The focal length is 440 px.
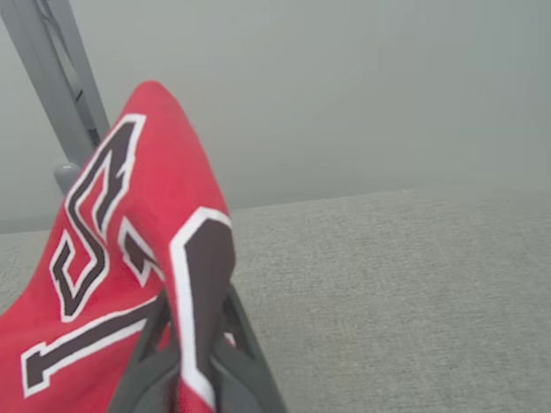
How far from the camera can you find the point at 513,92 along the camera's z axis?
21.80 inches

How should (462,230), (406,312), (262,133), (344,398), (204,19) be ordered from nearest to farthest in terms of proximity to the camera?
1. (344,398)
2. (406,312)
3. (462,230)
4. (204,19)
5. (262,133)

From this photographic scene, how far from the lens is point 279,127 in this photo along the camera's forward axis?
1.822ft

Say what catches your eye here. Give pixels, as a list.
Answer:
- garment (120, 254)

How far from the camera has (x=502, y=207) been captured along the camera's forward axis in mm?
301

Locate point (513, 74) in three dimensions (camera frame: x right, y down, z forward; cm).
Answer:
(25.1, -14.0, 53.8)

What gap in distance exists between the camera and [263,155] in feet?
1.892

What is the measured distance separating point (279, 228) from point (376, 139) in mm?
333

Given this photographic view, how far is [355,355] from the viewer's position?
0.211m

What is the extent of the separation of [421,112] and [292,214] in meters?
0.326

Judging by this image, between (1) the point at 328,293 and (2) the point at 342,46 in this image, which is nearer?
(1) the point at 328,293

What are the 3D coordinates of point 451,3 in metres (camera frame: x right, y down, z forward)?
(0.165, -0.194, 0.480)

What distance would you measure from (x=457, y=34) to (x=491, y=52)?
0.047 m

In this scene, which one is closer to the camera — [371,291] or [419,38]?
[371,291]

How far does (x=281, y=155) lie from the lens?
58.0cm

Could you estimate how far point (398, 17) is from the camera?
0.484 metres

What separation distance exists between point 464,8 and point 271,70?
0.193m

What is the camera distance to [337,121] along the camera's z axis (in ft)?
1.843
